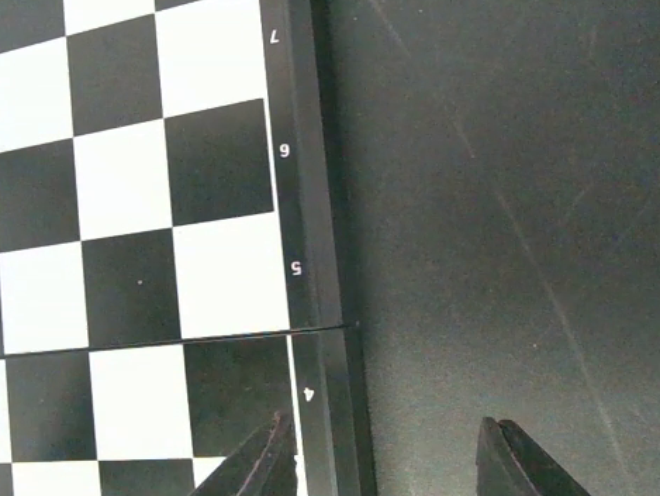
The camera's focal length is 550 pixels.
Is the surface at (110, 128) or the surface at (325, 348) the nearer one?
The surface at (325, 348).
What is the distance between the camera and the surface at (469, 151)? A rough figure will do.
148 mm.
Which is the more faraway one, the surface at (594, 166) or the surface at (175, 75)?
The surface at (175, 75).
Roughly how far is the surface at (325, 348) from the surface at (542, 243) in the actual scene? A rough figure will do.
63 mm.
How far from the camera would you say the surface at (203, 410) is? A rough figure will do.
153 mm.
